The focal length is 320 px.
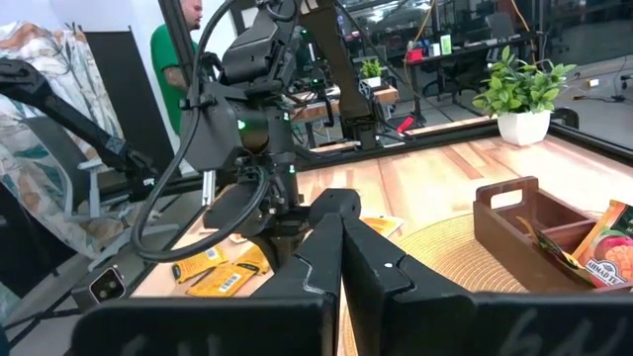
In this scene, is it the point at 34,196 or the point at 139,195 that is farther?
the point at 34,196

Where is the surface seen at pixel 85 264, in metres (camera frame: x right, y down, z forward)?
(-1.791, 0.687, 2.489)

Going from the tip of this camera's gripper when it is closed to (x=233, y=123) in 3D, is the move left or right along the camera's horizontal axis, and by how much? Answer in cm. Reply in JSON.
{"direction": "left", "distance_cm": 7.8}

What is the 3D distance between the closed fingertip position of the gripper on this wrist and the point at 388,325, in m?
0.049

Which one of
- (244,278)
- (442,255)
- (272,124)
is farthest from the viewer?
(244,278)

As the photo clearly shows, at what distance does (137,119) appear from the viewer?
2.999 meters

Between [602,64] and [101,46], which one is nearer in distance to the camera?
[101,46]

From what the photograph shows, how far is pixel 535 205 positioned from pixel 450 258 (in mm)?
113

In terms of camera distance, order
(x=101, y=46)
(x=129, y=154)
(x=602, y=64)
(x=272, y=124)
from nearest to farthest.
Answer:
(x=272, y=124), (x=129, y=154), (x=101, y=46), (x=602, y=64)

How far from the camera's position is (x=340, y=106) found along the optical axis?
0.693m

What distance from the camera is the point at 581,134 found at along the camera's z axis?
57.3 cm

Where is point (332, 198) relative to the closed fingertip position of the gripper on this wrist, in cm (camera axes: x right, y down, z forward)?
(0.8, 0.4, 23.1)

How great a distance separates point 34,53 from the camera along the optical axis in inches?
91.57

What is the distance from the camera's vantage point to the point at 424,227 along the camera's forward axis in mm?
436

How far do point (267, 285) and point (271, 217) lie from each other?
0.271 metres

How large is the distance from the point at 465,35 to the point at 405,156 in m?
4.018

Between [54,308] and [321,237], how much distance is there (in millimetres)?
2646

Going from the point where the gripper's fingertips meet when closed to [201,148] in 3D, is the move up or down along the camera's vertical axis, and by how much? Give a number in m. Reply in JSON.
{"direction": "up", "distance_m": 0.043}

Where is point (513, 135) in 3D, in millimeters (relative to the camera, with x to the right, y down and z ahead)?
(390, -80, 627)

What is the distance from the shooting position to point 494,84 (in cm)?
59.5

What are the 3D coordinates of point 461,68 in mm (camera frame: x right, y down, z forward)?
(1955, -1440, 4274)

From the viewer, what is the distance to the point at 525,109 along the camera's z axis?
590 mm

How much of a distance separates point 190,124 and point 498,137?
0.654m

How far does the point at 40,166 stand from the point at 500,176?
2892 mm

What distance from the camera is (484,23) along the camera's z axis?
388.6cm

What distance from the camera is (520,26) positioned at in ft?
12.649

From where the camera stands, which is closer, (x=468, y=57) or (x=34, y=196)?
(x=34, y=196)
